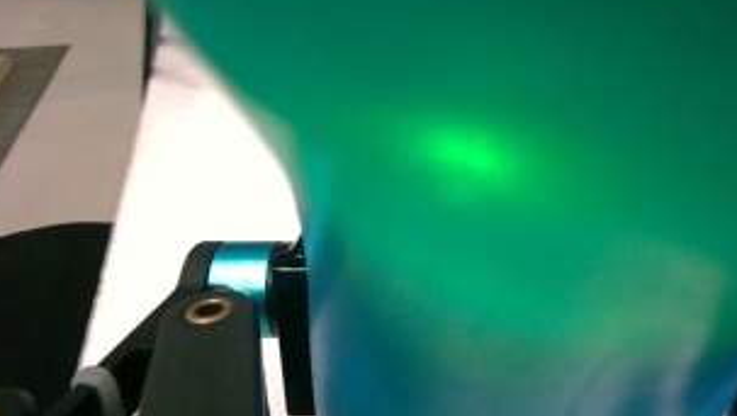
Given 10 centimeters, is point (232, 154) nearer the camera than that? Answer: no
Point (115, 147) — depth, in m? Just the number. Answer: 1.25
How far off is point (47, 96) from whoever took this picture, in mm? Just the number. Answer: 1381
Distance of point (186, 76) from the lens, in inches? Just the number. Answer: 12
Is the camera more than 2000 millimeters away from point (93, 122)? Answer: no
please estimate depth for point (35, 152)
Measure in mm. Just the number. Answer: 1245
